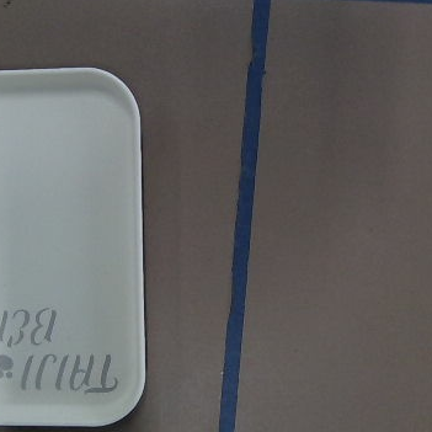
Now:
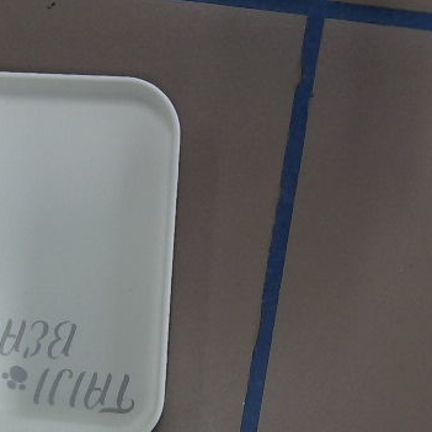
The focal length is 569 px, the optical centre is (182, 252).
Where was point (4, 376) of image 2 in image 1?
out of view
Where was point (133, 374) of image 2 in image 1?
[114, 354]
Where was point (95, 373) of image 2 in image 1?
[78, 355]
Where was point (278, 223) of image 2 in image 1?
[242, 198]
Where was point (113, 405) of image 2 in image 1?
[98, 385]
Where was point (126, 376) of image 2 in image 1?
[107, 355]
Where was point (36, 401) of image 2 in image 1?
[23, 387]
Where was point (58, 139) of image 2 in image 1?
[24, 133]
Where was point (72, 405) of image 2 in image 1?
[58, 388]
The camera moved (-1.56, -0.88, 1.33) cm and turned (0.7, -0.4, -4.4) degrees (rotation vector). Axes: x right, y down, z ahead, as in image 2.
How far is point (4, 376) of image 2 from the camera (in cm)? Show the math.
In image 1: out of view, so can't triangulate
Estimated depth ≈ 35.6 cm
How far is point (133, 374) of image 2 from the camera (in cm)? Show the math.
In image 1: (114, 354)
Lens distortion: small
With the camera's turn undone = (114, 354) rotated by (-0.7, 0.4, 4.4) degrees = (110, 356)
Disparity in x = 110 - 133 = -23 px
Pixels from centre = 110 - 182 = -72 px
Depth = (focal length × move right - pixels from centre × move ahead) / disparity = (569 × (-1.56) - (-72) × 1.33) / (-23) = (-887.64 - (-95.76)) / (-23) = -791.88 / (-23) = 34.4 cm
